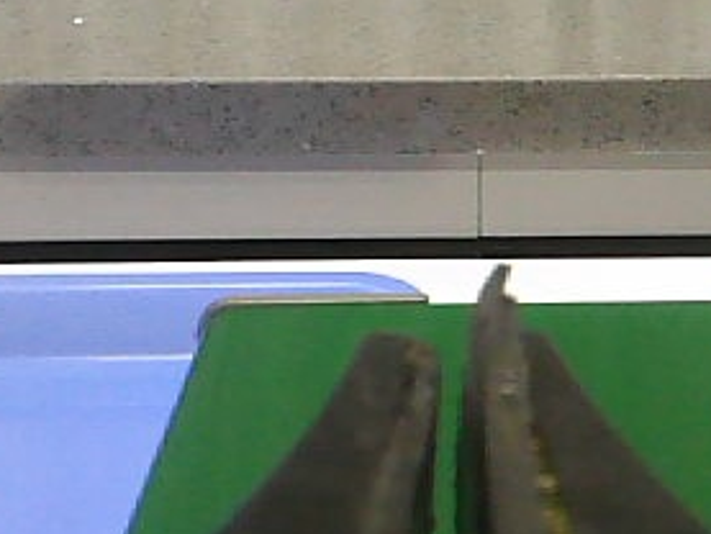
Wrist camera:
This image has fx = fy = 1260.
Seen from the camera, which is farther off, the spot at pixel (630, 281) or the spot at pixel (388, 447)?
spot at pixel (630, 281)
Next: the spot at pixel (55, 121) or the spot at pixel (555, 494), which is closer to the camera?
spot at pixel (555, 494)
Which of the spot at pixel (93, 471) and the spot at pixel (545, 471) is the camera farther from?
spot at pixel (93, 471)
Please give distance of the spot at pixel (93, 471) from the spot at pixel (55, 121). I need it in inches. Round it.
8
